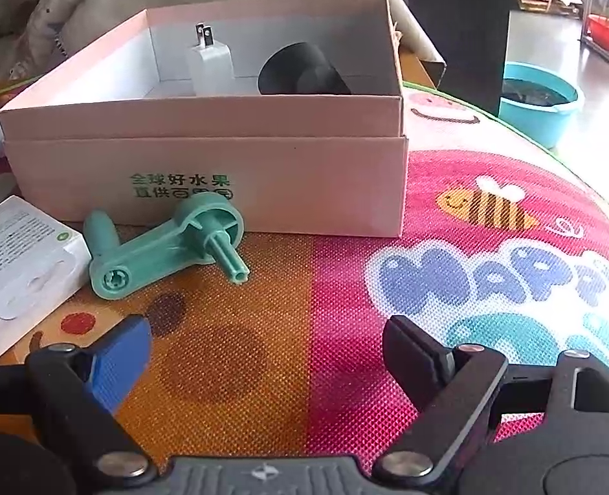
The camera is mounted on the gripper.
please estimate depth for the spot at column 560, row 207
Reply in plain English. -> It's 9.3 inches away.
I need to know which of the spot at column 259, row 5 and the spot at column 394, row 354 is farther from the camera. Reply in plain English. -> The spot at column 259, row 5 sits farther back.
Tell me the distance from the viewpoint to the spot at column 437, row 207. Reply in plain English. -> About 9.1 inches from the camera.
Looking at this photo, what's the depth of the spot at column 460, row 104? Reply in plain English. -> Approximately 13.2 inches.
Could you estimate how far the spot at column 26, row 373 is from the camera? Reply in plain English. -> Around 3.2 inches.
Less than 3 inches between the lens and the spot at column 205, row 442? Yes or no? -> No.
